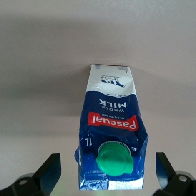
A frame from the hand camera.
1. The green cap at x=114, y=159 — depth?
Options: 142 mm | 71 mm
142 mm
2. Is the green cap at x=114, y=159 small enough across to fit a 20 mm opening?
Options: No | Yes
No
